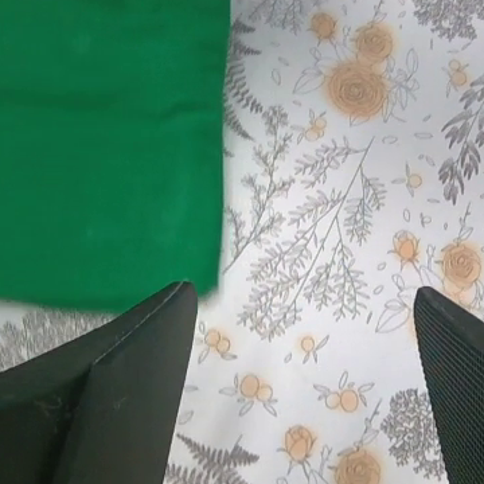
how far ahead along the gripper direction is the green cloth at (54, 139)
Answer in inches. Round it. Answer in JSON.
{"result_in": 6}
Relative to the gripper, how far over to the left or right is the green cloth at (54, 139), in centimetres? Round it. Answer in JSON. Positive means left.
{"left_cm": 15}
